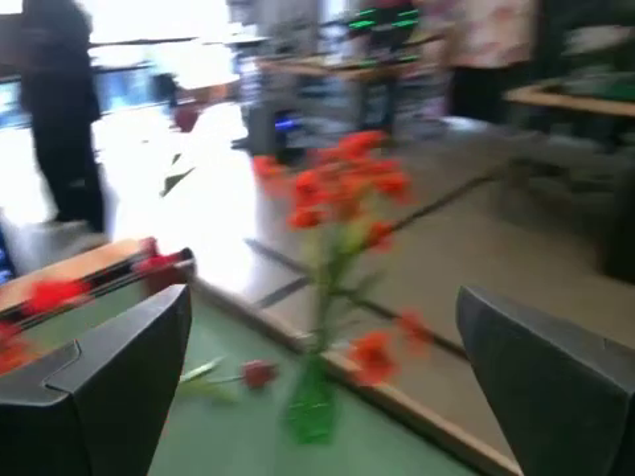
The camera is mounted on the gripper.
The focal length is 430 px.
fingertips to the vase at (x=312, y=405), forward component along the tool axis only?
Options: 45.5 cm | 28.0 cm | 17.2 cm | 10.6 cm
28.0 cm
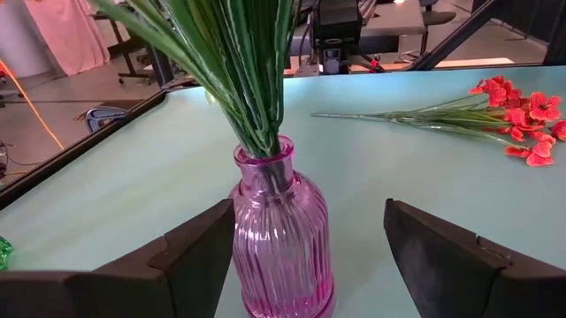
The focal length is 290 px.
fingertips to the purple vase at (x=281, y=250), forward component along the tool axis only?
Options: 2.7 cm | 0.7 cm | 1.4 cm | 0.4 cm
2.7 cm
